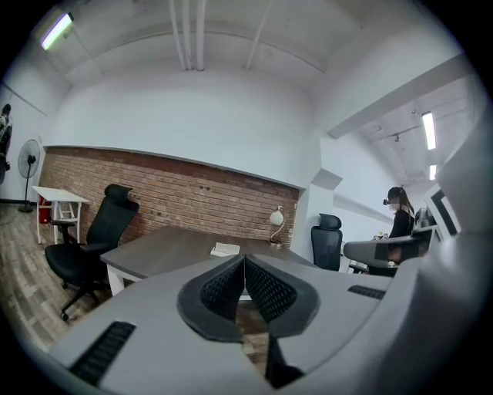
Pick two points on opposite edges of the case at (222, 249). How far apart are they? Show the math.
Real size ≈ 17.3 cm
Opposite edges: (212, 248), (238, 252)
Apparent size = √((238 − 212)² + (252 − 248)²) = 26 px
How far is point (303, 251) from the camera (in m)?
1.151
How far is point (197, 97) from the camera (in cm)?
103.9
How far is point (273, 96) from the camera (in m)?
1.263
